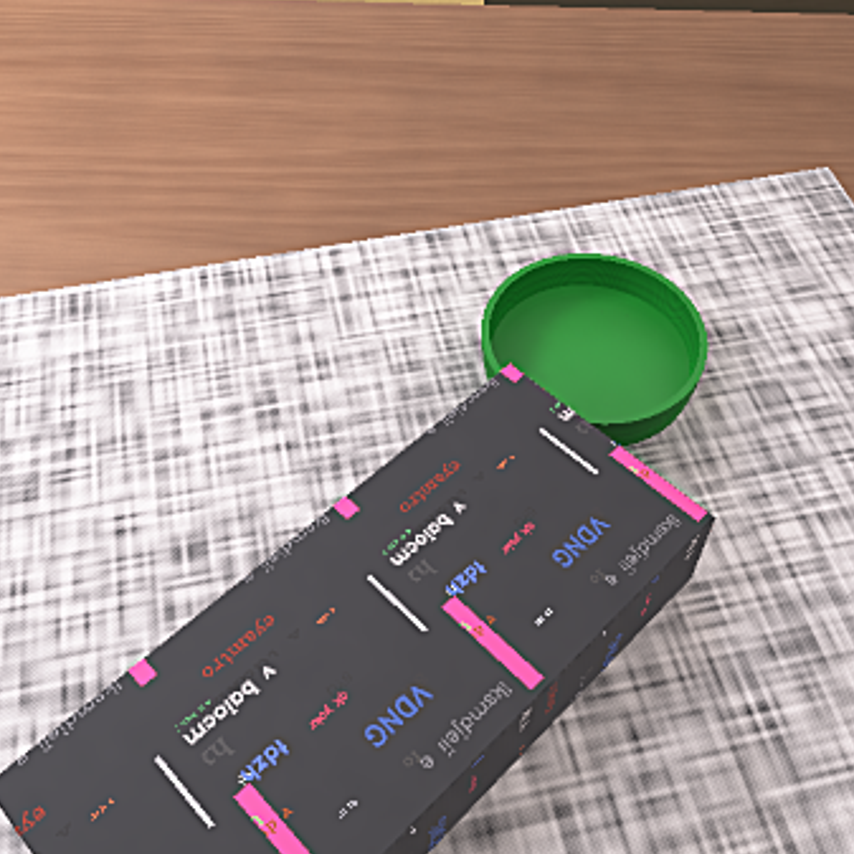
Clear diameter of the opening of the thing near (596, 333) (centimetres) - 9.2cm
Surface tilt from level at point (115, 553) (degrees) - 0 deg
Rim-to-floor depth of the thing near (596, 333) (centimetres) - 1.7cm
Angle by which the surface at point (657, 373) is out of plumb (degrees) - 90 deg
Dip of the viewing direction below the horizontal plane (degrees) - 54 deg
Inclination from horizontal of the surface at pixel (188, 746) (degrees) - 0 deg
